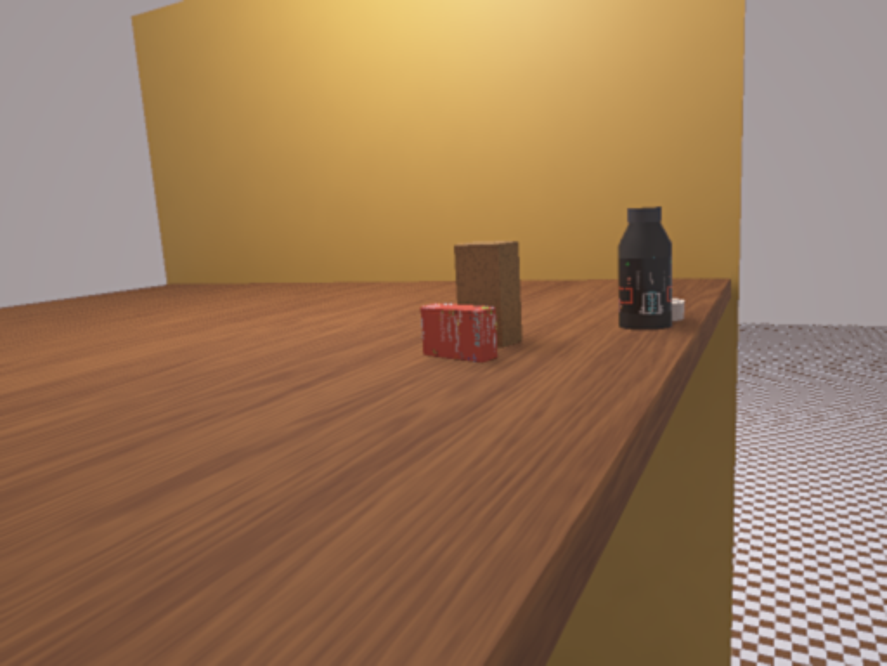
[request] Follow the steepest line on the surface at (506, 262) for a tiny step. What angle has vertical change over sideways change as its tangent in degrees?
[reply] 90
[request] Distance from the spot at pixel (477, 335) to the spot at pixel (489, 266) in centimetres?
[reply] 7.5
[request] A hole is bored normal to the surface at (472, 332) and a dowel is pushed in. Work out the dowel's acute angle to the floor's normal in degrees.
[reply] 90
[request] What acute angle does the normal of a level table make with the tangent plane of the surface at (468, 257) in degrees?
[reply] 0
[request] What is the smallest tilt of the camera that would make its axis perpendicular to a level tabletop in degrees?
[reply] 80
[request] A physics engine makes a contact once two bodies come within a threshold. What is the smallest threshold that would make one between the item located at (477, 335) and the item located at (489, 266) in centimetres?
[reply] 3.2
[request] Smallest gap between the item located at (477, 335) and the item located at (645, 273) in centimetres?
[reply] 15.4
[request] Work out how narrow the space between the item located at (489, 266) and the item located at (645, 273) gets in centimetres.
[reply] 10.2
